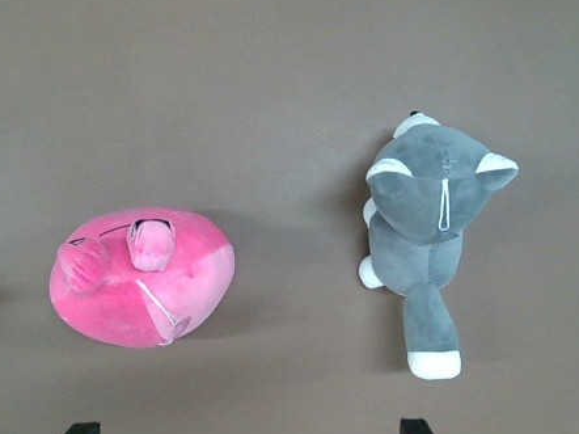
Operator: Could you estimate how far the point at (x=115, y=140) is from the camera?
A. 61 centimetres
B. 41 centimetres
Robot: A.
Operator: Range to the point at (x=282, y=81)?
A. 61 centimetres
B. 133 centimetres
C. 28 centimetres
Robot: A.
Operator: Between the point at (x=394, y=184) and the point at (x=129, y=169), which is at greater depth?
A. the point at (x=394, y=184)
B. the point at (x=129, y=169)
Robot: B.
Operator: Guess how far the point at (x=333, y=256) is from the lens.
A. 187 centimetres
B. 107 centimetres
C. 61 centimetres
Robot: C.
